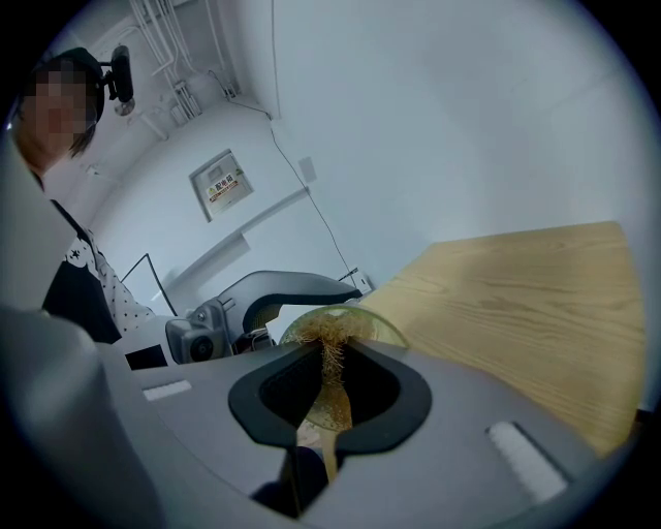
From the camera's viewpoint, the farther of pixel (294,290) and pixel (369,283) is pixel (369,283).
The scene depth at the wall sign near (219,186) is 1.13m.
Out of pixel (352,203) and pixel (297,149), closest to the camera is pixel (352,203).
Of the two, pixel (358,211) and pixel (395,319), the farther is pixel (358,211).
The distance between the camera and pixel (219,249) comes out to 1.19m.
The 3D distance between the wall sign near (219,186) and pixel (219,249) comes to 0.56m.
The 3D distance between pixel (352,203) and pixel (358,211) comes to 0.07m.
